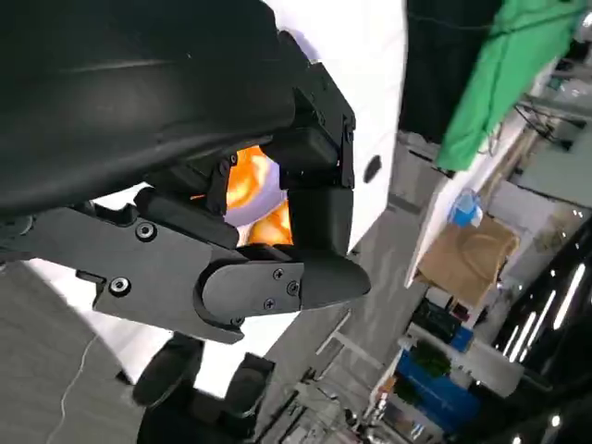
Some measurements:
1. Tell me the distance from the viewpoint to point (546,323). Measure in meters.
About 5.189 m
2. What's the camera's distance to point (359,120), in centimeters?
About 55.5 cm
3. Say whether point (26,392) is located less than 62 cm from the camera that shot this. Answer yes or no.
No
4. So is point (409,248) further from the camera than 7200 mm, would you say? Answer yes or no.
No
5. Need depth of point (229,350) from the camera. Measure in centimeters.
About 56.7 cm
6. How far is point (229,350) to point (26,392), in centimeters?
About 108.0 cm
